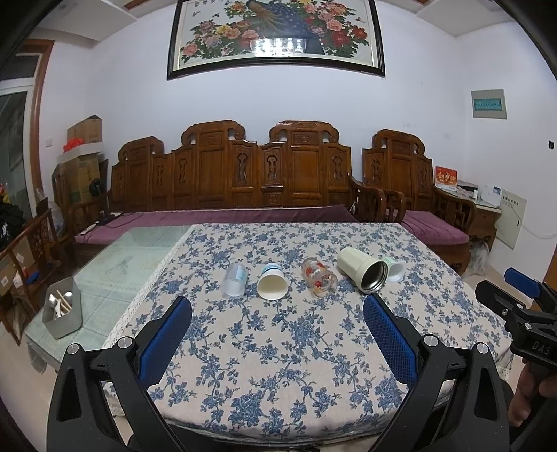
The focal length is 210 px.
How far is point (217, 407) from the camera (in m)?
0.241
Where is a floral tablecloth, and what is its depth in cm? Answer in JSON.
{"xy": [279, 348], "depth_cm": 36.1}
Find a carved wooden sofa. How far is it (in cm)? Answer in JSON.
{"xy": [237, 184], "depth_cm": 153.7}
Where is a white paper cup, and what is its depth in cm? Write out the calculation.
Pixel: (272, 282)
Endpoints: (259, 277), (288, 288)
Span in the image = sqrt((288 - 259)**2 + (288 - 277)**2) = 31 px
Actual span ~ 7.1 cm
Depth = focal length * actual span / span in the image = 210 * 7.1 / 31 = 48.1 cm
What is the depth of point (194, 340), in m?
0.365
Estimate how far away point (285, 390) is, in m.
0.278
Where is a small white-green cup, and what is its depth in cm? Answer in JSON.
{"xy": [395, 268], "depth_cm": 52.5}
